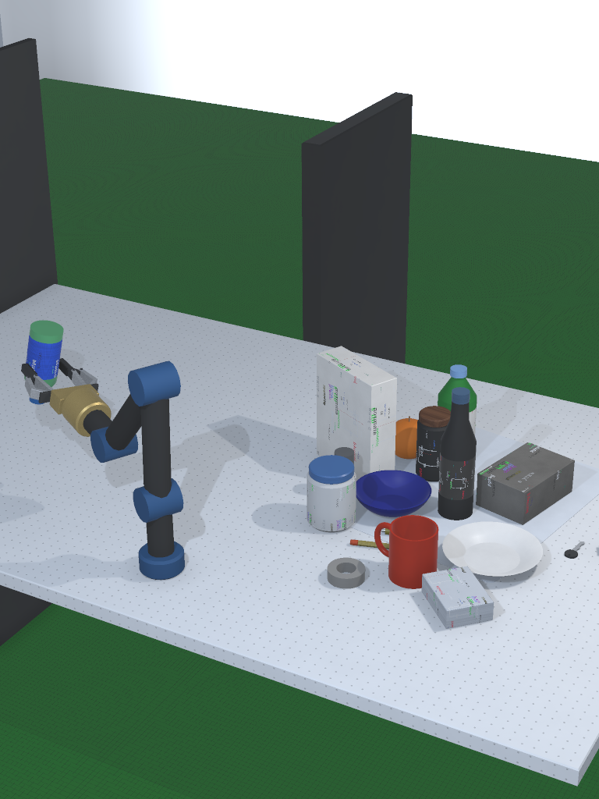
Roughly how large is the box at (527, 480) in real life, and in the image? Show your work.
Physical span ≈ 16.9 cm
Edge pixels: (485, 509), (563, 456)
Span in the image = √((563 - 485)² + (509 - 456)²) = 94 px
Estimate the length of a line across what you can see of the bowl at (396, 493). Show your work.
Physical span ≈ 12.9 cm
Edge pixels: (356, 493), (430, 493)
Span in the image = 430 - 356 = 74 px
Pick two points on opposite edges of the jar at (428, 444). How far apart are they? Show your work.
Physical span ≈ 13.0 cm
Edge pixels: (423, 477), (436, 406)
Span in the image = √((436 - 423)² + (477 - 406)²) = 72 px
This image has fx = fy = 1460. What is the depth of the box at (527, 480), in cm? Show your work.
Depth = focal length · physical span / span in the image = 1460 · 16.9 / 94 = 262.5 cm
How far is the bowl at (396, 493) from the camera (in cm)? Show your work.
Depth = focal length · physical span / span in the image = 1460 · 12.9 / 74 = 254.5 cm
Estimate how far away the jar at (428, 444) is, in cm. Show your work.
Depth = focal length · physical span / span in the image = 1460 · 13.0 / 72 = 263.6 cm
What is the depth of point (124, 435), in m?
2.34
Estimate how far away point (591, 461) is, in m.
2.66
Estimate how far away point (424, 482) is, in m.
2.53
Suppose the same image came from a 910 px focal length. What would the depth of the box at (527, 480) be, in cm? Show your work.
Depth = focal length · physical span / span in the image = 910 · 16.9 / 94 = 163.6 cm
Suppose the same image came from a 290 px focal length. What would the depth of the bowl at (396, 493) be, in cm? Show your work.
Depth = focal length · physical span / span in the image = 290 · 12.9 / 74 = 50.6 cm
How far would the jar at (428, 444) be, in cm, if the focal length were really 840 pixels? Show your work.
Depth = focal length · physical span / span in the image = 840 · 13.0 / 72 = 151.7 cm
